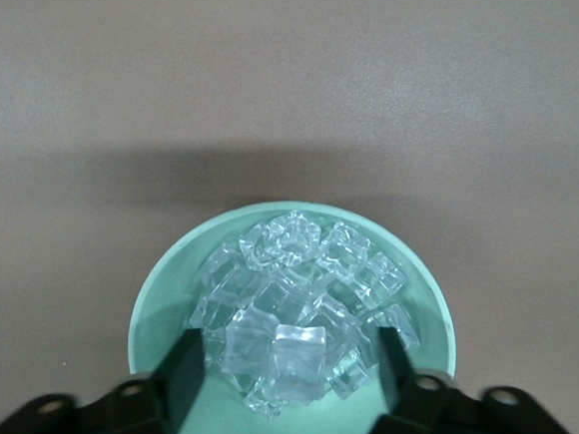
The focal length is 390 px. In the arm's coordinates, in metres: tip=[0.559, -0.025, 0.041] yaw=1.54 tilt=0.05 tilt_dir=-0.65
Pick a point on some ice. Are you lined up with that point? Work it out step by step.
Ice: pixel (296, 359)
Spot straight below the gripper: (293, 323)
Error right in the picture ≈ 0.002 m
Error up in the picture ≈ -0.018 m
Picture right, in the arm's axes = (cos(yaw), sin(yaw)) = (cos(1.54), sin(1.54)) = (0.031, 1.000)
Picture up, in the arm's axes = (-sin(yaw), cos(yaw)) = (-1.000, 0.031)
Move = error right × picture right + error up × picture up = 0.002 × (0.031, 1.000) + (-0.018) × (-1.000, 0.031) = (0.018, 0.001) m
Goal = tip + move = (0.559, -0.025) + (0.018, 0.001) = (0.577, -0.024) m
Length of the move = √(0.018² + 0.001²) = 0.018 m
Lined up (within 0.02 m)? 0.018 < 0.02, so yes
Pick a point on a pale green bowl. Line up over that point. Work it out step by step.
Pale green bowl: pixel (168, 297)
Spot straight below the gripper: (293, 323)
Error right in the picture ≈ -0.055 m
Error up in the picture ≈ 0.016 m
Picture right, in the arm's axes = (cos(yaw), sin(yaw)) = (cos(1.54), sin(1.54)) = (0.031, 1.000)
Picture up, in the arm's axes = (-sin(yaw), cos(yaw)) = (-1.000, 0.031)
Move = error right × picture right + error up × picture up = -0.055 × (0.031, 1.000) + 0.016 × (-1.000, 0.031) = (-0.018, -0.055) m
Goal = tip + move = (0.559, -0.025) + (-0.018, -0.055) = (0.541, -0.080) m
Length of the move = √((-0.018)² + (-0.055)²) = 0.058 m
Already lined up (within 0.02 m)? 0.058 ≥ 0.02, so no
